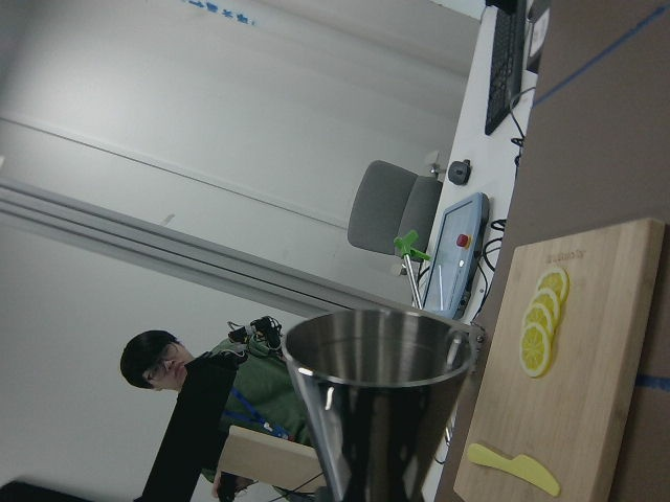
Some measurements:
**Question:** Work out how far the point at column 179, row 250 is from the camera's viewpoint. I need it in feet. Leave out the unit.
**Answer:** 2.1

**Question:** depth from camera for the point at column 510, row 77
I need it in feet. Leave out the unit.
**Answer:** 3.8

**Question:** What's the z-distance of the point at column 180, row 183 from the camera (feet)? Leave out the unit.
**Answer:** 8.5

